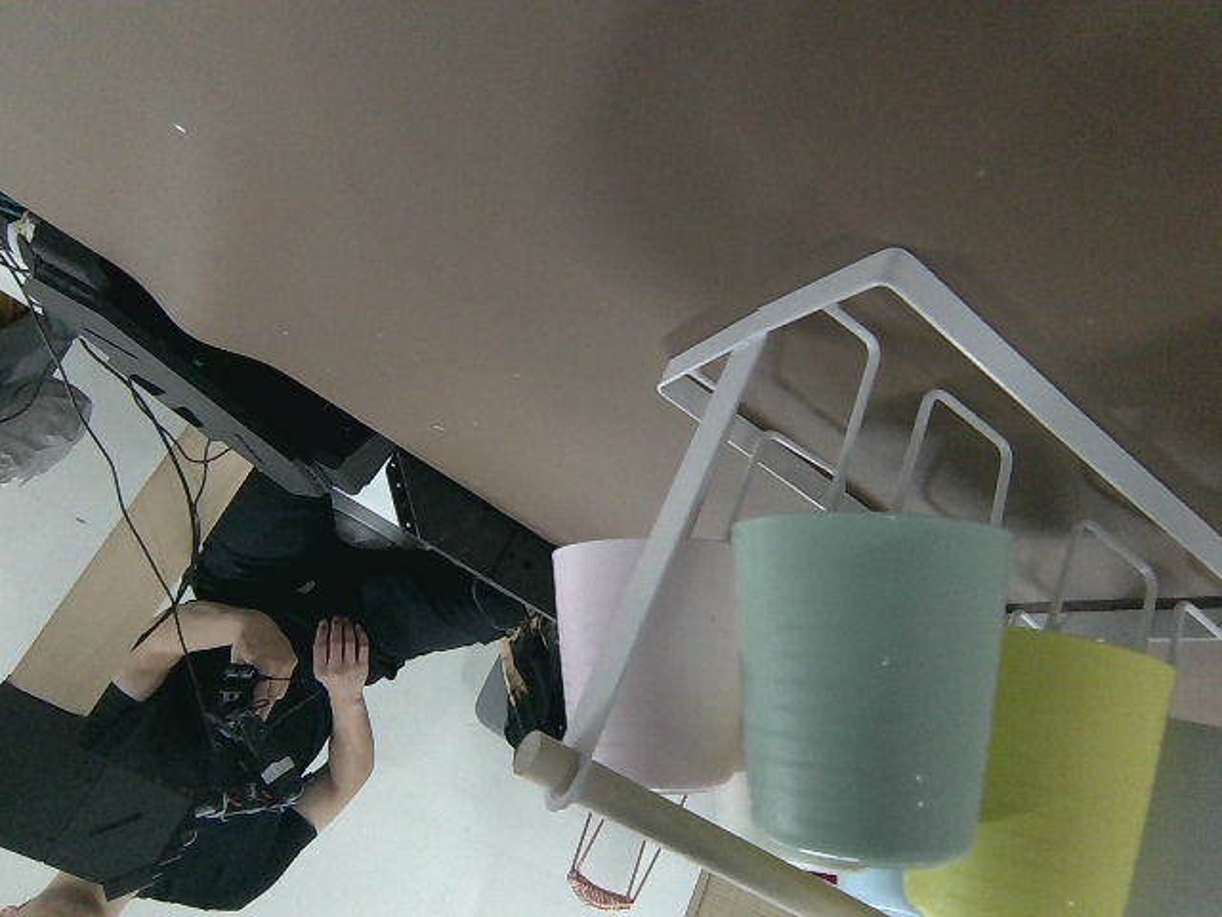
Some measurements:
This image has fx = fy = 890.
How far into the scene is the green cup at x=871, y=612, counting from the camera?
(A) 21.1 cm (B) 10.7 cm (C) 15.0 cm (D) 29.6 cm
(A) 21.1 cm
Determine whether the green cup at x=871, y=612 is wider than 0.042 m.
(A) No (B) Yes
(B) Yes
